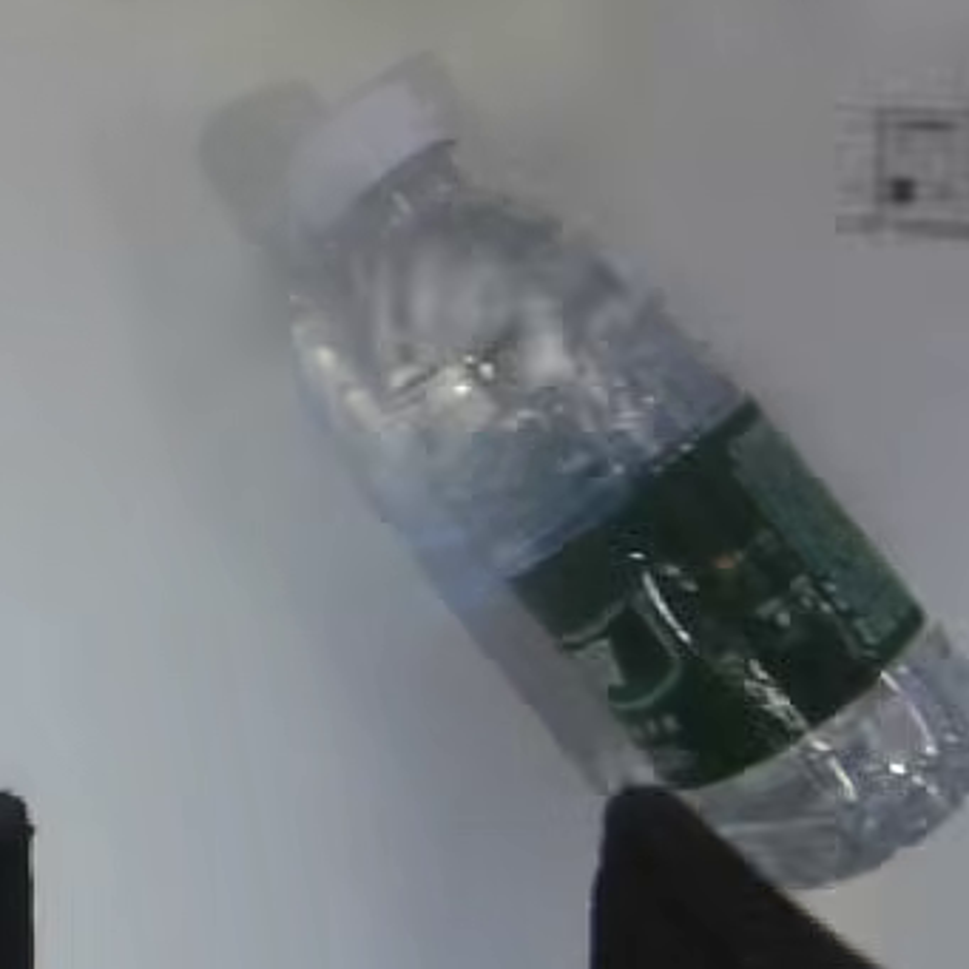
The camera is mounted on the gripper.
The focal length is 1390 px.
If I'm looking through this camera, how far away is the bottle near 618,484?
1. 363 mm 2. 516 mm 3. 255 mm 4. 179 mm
3. 255 mm

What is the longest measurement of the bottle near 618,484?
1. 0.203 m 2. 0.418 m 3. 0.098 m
1. 0.203 m

